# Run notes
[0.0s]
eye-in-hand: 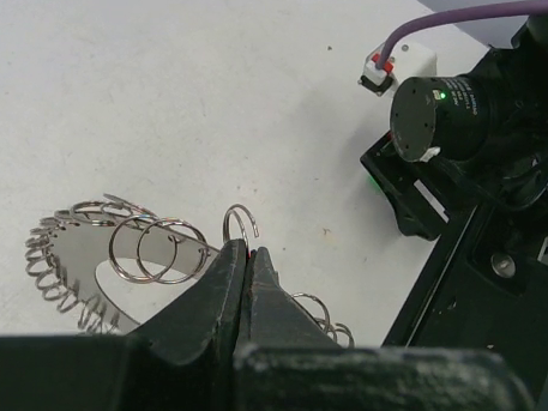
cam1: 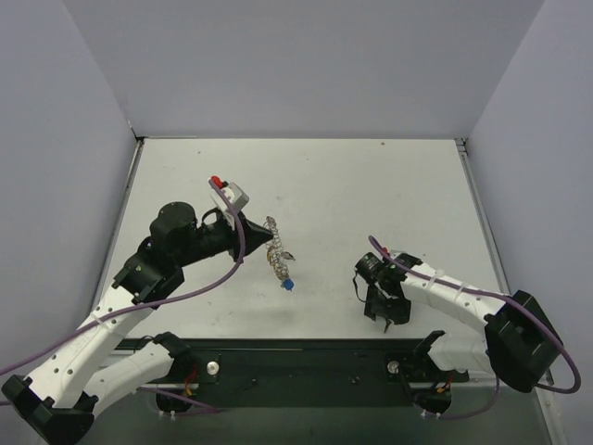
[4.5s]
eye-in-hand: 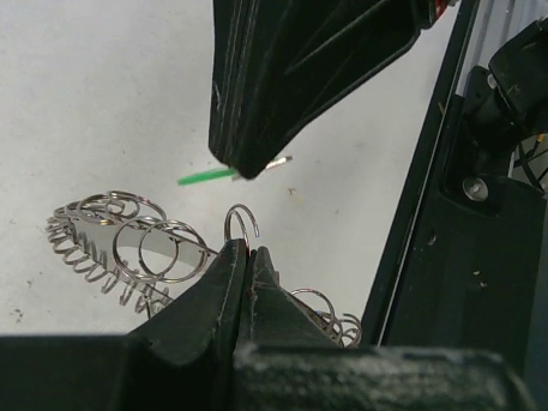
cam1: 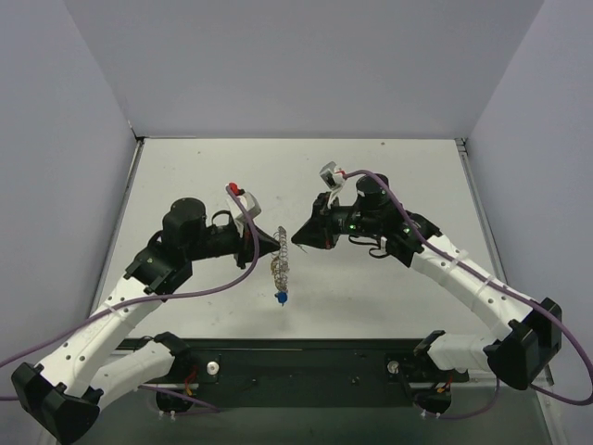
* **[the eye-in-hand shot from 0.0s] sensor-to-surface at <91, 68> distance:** 20.2 inches
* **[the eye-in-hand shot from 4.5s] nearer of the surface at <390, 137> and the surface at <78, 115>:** The surface at <78, 115>
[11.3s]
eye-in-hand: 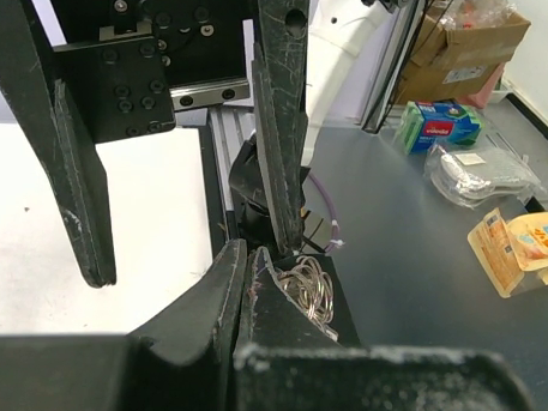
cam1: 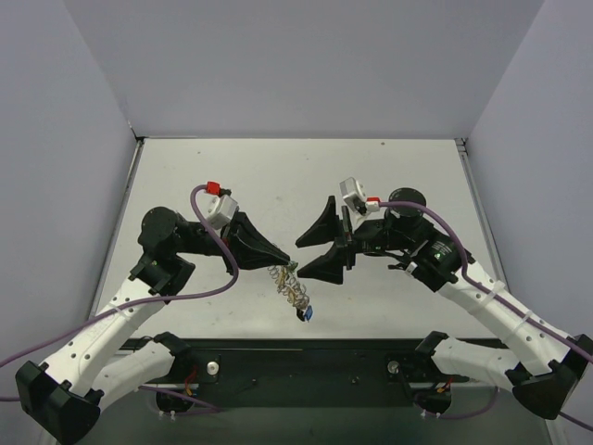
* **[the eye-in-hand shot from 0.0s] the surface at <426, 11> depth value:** 27.5 inches
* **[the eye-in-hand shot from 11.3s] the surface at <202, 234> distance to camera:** 25.0 inches
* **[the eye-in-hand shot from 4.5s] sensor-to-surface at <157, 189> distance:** 17.4 inches
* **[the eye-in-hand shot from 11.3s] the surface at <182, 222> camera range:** 25.4 inches
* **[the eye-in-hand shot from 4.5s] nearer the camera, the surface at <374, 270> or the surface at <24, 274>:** The surface at <24, 274>
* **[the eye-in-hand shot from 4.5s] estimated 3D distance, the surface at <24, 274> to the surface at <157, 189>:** 5.3 inches
